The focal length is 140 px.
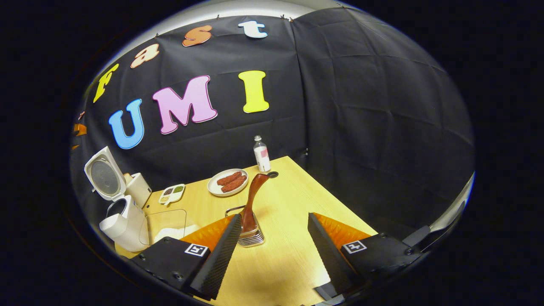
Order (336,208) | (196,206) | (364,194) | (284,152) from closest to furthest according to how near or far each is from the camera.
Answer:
(336,208) → (196,206) → (364,194) → (284,152)

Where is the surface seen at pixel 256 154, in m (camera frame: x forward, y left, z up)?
(0.614, 0.073, 0.011)

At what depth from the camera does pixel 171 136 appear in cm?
62.4

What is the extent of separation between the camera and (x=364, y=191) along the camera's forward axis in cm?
68.8

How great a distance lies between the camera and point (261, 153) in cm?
60.9

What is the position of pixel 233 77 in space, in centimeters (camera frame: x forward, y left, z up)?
(64.6, 23.2, 52.2)

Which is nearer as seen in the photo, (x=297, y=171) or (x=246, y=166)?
(x=297, y=171)

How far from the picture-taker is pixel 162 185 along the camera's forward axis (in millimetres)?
681

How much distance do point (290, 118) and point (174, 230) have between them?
93.6cm

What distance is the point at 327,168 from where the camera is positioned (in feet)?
2.981

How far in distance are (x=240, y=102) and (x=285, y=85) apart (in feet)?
1.075

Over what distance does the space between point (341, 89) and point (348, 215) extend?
0.712m

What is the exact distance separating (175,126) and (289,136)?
74.0cm

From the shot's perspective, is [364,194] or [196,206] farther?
[364,194]

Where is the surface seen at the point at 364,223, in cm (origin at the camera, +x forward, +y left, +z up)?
(27.2, -25.3, -21.0)

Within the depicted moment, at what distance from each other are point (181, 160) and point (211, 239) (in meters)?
0.792

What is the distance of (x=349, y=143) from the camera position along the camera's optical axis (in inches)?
27.76

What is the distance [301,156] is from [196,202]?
79.3 centimetres

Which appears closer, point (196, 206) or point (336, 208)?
point (336, 208)

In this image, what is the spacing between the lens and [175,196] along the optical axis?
21.01 inches

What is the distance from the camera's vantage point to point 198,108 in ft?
2.097

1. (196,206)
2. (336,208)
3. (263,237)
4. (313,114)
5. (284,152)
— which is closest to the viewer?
(263,237)

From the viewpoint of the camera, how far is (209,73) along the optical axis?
58.2cm
